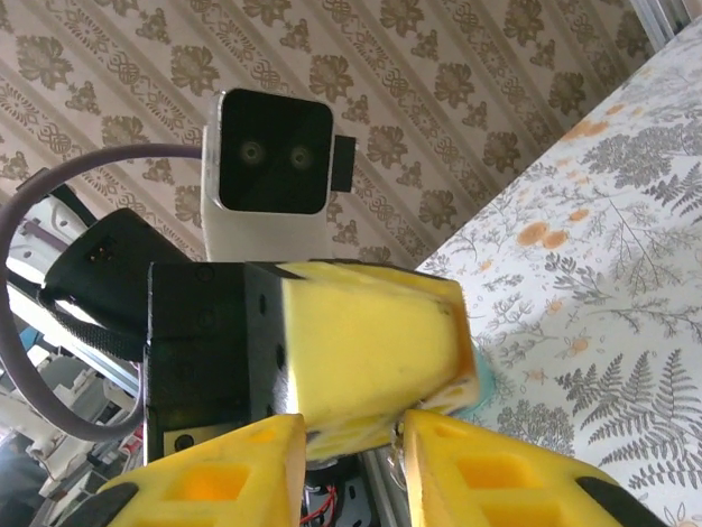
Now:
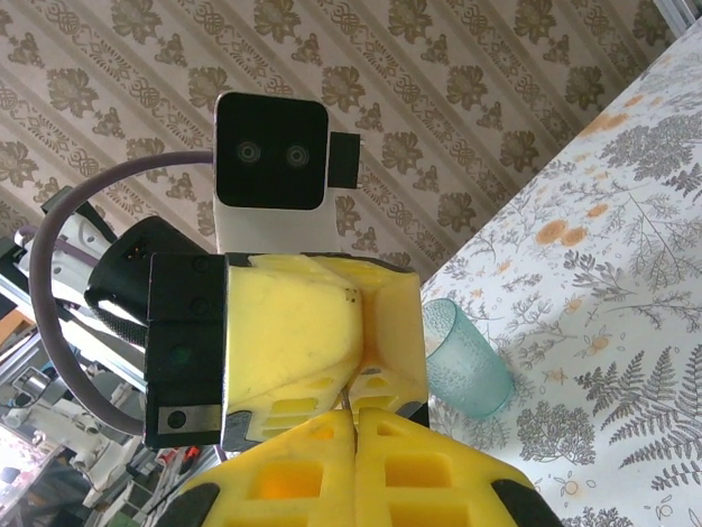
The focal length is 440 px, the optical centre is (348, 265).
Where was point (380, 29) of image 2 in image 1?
[372, 20]
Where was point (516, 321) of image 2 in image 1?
[497, 320]
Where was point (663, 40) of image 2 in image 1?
[643, 53]
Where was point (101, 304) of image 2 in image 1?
moved
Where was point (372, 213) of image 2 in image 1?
[354, 206]
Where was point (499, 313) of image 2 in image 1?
[480, 311]
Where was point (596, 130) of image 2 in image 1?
[577, 136]
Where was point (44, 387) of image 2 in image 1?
[2, 373]
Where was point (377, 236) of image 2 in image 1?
[358, 229]
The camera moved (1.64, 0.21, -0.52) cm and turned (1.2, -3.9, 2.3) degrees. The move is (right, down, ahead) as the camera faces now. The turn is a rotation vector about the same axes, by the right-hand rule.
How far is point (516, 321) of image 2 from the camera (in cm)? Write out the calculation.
In image 1: (497, 320)
Lens distortion: small
Corrected for the turn = (497, 320) rotated by (-1.2, 3.9, -2.3) degrees = (534, 324)
Parallax in x = 534 - 516 = 18 px
Pixels from centre = 534 - 348 = 186 px
Depth = (focal length * move right - pixels from centre * move ahead) / parallax = (440 * 1.64 - 186 * (-0.52)) / 18 = (721.6 - (-96.72)) / 18 = 818.32 / 18 = 45.5 cm
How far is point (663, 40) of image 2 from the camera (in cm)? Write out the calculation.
In image 1: (643, 53)
Lens distortion: small
Corrected for the turn = (643, 53) rotated by (-1.2, 3.9, -2.3) degrees = (676, 41)
Parallax in x = 676 - 663 = 13 px
Pixels from centre = 676 - 348 = 328 px
Depth = (focal length * move right - pixels from centre * move ahead) / parallax = (440 * 1.64 - 328 * (-0.52)) / 13 = (721.6 - (-170.56)) / 13 = 892.16 / 13 = 68.6 cm
